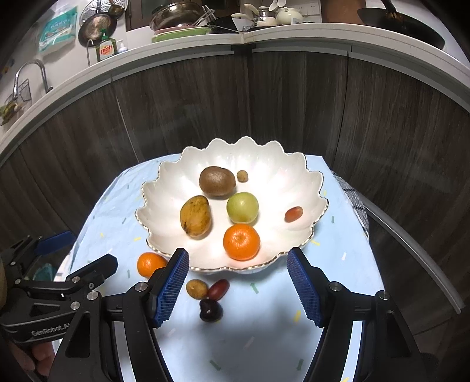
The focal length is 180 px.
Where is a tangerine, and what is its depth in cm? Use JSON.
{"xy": [242, 241], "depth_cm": 21.4}
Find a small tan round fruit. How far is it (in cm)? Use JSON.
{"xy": [196, 288], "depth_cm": 19.4}
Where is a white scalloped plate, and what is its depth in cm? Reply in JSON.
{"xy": [281, 182], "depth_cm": 32.2}
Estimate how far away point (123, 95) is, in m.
0.37
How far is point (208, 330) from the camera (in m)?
0.17
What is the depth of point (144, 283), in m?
0.07
